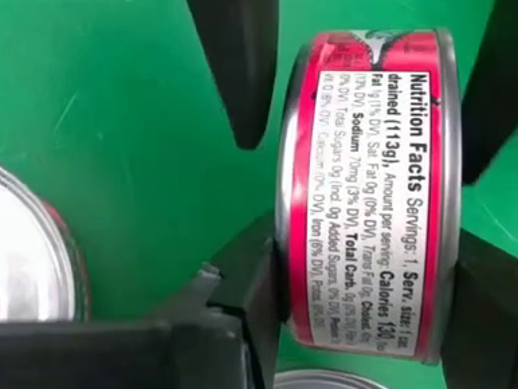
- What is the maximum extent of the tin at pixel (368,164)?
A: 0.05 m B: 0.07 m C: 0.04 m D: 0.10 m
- B
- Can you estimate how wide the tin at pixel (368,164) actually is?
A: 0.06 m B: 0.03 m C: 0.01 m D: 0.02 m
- B
